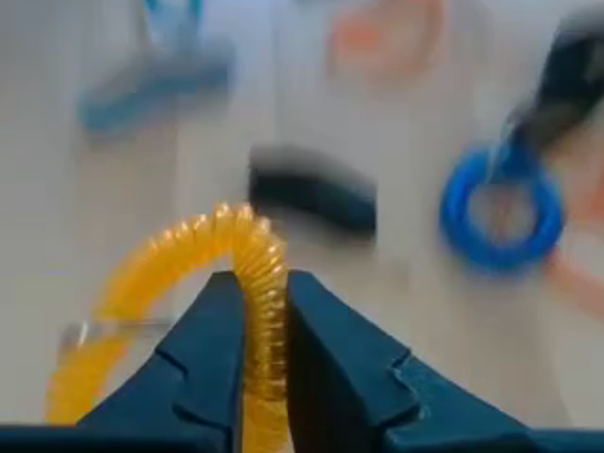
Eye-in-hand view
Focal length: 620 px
Now determine: the spot at <442, 304> or the spot at <317, 54>, which is farther from the camera?
Answer: the spot at <317, 54>
Depth of the spot at <434, 279> from the viewer? Report lengths in cm.
Answer: approximately 25.8 centimeters
What is the true 3D distance from the spot at <442, 304> to the spot at <355, 124>? Report lengths in cm.
Answer: approximately 9.2 centimeters
depth from camera for the spot at <148, 137>
Report lengths in cm.
Answer: approximately 27.2 centimeters
From the camera, how far is the spot at <472, 192>? Report lengths in cm.
Answer: approximately 27.8 centimeters
Compute the depth of the spot at <273, 108> in camera coordinates. Report lengths in cm.
Answer: approximately 29.0 centimeters
Could you estimate how far the spot at <355, 124> is from the camera? Report lengths in cm.
Answer: approximately 29.2 centimeters
